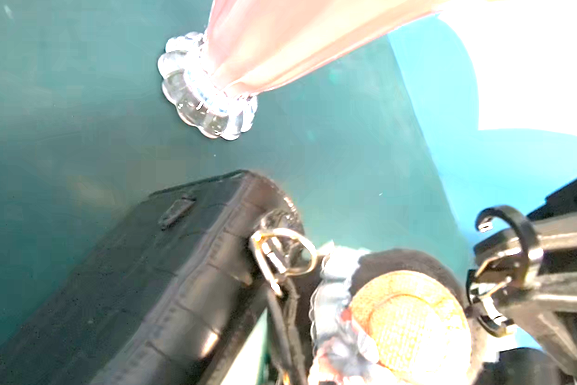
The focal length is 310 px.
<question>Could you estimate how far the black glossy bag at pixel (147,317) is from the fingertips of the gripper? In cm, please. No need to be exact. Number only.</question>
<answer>5</answer>
